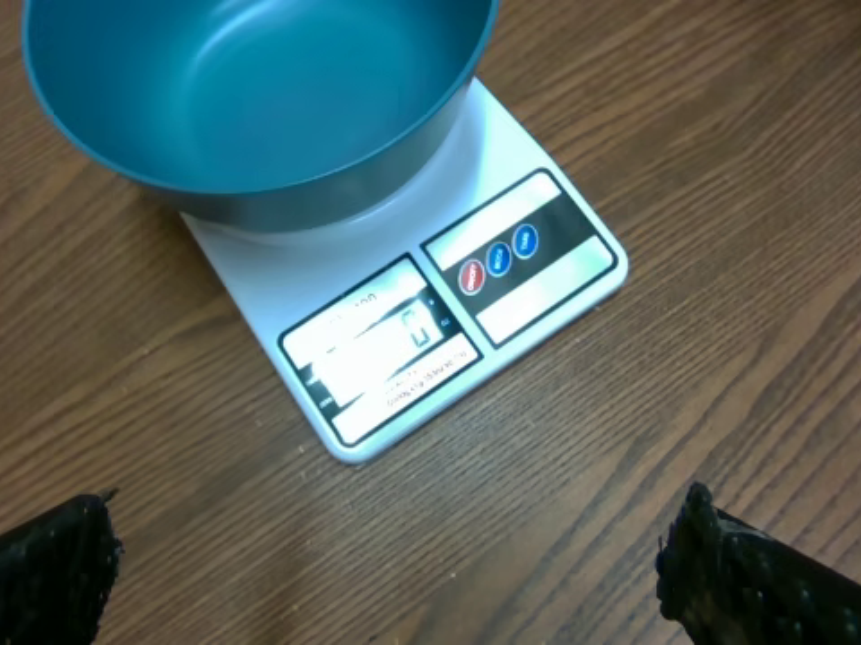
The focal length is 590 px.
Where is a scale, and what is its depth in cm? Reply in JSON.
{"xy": [395, 301], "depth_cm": 24.8}
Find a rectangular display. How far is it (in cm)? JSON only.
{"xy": [381, 348], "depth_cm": 24.3}
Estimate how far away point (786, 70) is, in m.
0.295
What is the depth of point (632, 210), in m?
0.275
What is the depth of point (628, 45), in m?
0.306
